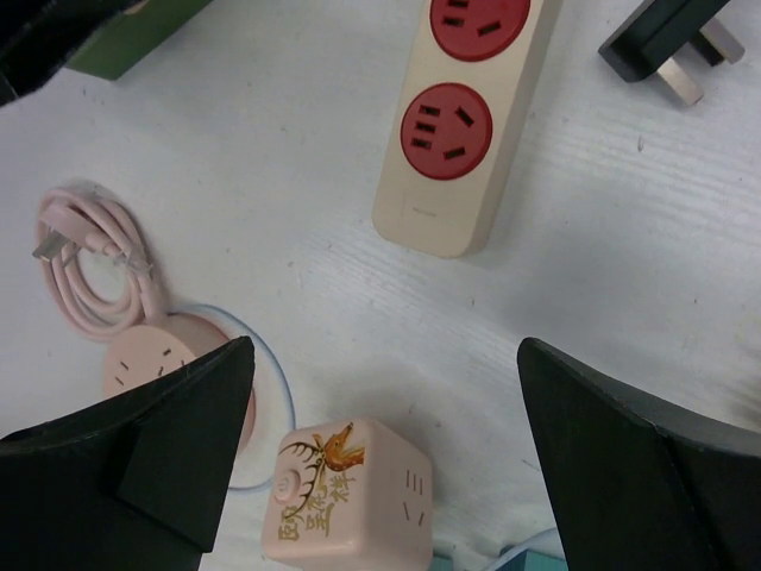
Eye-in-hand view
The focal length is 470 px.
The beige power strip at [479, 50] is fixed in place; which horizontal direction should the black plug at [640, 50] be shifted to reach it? left
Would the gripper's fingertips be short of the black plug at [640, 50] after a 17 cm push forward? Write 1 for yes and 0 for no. 0
